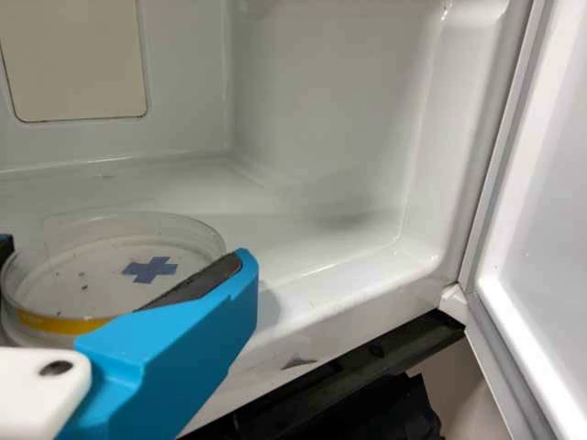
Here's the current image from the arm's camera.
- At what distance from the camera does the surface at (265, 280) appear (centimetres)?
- 22 cm
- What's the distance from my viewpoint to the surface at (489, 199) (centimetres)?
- 21 cm
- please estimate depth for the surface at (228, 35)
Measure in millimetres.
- 369 mm
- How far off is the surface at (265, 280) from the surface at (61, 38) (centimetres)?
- 24 cm
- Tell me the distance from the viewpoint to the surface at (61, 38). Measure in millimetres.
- 304 mm
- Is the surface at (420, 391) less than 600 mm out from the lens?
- Yes
